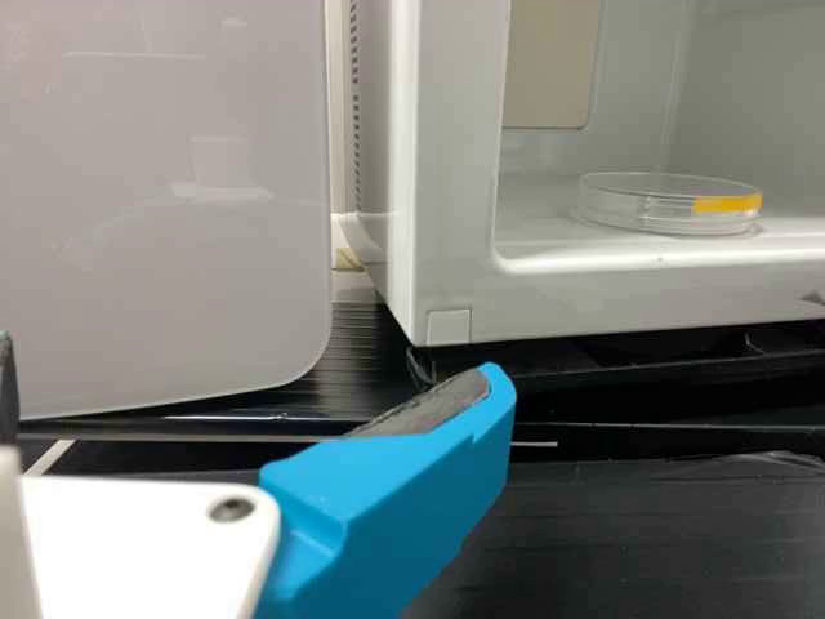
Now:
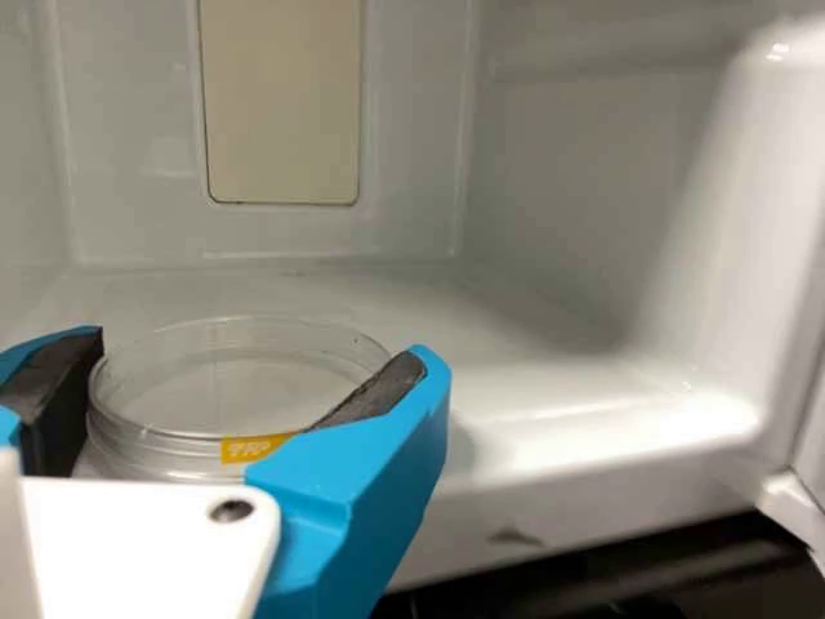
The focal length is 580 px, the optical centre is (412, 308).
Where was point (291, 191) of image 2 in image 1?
[536, 118]
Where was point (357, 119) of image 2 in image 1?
[592, 57]
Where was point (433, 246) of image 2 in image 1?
[643, 161]
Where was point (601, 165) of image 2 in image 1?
[820, 72]
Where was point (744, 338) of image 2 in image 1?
out of view
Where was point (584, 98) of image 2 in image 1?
[803, 24]
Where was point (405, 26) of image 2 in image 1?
out of view
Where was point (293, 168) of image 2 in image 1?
[539, 99]
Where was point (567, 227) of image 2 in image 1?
[787, 124]
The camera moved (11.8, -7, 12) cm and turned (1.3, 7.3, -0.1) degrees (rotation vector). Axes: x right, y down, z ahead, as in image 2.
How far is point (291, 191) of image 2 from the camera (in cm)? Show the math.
Same point in image 1: (536, 118)
Lens distortion: small
Corrected for the turn = (536, 118) rotated by (-1.3, -7.3, 0.1) degrees = (460, 136)
Shift in x = 460 − 291 = 169 px
Pixels from centre = 460 − 412 = 48 px
Depth = (focal length × move right − pixels from centre × move ahead) ÷ shift = (580 × 11.8 − 48 × 12) ÷ 169 = (6844 − 576) ÷ 169 = 6268 ÷ 169 = 37.1 cm
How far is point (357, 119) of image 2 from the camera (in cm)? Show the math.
Same point in image 1: (592, 57)
Lens distortion: small
Corrected for the turn = (592, 57) rotated by (-1.3, -7.3, 0.1) degrees = (513, 80)
Shift in x = 513 − 357 = 156 px
Pixels from centre = 513 − 412 = 101 px
Depth = (focal length × move right − pixels from centre × move ahead) ÷ shift = (580 × 11.8 − 101 × 12) ÷ 156 = (6844 − 1212) ÷ 156 = 5632 ÷ 156 = 36.1 cm
